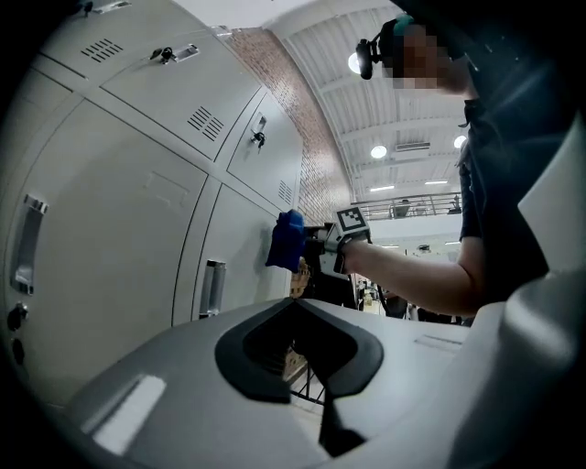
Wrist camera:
depth of the door handle at (211, 287)
Answer: 0.21 m
Is the point at (364, 121) nearer the camera than the cloth at (287, 240), or is it the reverse?
Answer: the cloth at (287, 240)
How far is the point at (388, 146) from me, looking through this camera?
Answer: 3.71 m
